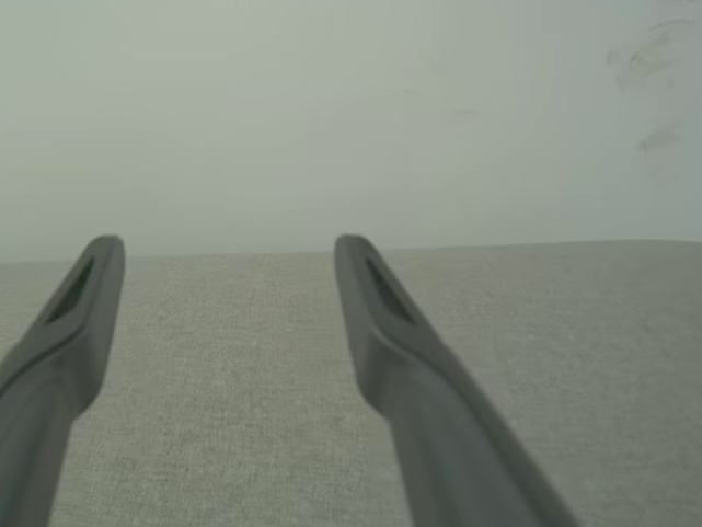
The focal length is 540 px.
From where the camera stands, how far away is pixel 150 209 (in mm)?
661

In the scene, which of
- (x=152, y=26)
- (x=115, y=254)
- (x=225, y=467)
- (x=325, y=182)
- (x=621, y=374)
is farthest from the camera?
(x=325, y=182)

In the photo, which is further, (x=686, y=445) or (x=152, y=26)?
(x=152, y=26)

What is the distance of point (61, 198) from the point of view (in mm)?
647

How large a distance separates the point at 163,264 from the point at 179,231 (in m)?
0.213

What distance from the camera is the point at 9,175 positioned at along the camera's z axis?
628mm

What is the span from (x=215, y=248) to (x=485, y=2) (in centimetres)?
42.0

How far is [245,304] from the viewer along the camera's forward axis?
398 millimetres

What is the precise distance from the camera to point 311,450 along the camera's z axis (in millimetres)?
277

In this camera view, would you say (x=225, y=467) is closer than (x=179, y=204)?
Yes

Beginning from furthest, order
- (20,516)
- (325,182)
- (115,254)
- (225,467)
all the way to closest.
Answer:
(325,182)
(225,467)
(115,254)
(20,516)

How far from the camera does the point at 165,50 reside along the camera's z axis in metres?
0.569

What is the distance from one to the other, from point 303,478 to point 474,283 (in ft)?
0.716

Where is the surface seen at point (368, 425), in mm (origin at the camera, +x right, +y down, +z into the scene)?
(8, 84, 294)

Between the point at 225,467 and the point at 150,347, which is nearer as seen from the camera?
the point at 225,467

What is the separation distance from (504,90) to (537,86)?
0.033 m

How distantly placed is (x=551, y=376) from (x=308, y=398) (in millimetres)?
136

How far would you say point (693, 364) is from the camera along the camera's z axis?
1.146 ft

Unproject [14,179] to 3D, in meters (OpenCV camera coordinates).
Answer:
(-0.444, -0.111, 0.630)

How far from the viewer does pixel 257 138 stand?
624mm

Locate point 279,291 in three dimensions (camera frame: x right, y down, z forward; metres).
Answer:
(-0.055, 0.022, 0.416)

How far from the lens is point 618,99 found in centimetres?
62.6

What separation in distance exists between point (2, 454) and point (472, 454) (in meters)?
0.057
